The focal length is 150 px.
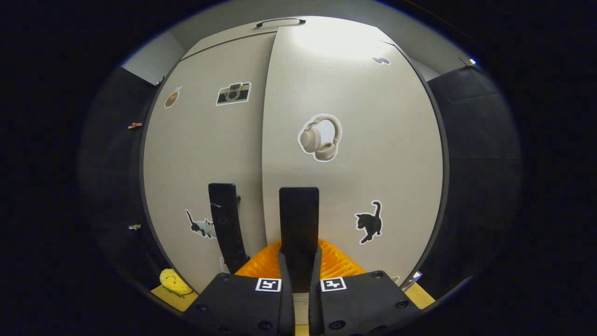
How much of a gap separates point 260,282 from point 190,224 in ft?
0.597

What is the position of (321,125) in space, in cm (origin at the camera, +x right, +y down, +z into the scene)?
(2.2, -5.4, 14.6)

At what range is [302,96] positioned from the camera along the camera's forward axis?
147 mm

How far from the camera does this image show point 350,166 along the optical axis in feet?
0.478

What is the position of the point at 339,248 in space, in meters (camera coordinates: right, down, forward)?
(0.047, 0.102, 0.150)

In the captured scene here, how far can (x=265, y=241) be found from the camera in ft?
0.533

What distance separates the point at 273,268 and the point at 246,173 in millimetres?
114

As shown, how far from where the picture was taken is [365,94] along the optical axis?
0.145m

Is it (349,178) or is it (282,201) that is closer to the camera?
(282,201)

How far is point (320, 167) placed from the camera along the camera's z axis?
0.483 feet

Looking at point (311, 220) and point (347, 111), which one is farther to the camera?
point (347, 111)

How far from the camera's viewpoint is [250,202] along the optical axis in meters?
0.162

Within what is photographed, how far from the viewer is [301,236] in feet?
0.358

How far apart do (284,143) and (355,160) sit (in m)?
0.075

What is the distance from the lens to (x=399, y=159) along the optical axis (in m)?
0.144

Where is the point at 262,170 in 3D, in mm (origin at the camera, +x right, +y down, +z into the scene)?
(-38, -2, 150)

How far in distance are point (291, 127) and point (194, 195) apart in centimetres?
16.2

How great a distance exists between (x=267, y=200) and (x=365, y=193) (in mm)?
104

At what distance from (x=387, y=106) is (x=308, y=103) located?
9.9 centimetres

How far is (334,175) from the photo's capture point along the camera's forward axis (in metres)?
0.147

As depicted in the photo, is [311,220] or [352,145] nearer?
[311,220]
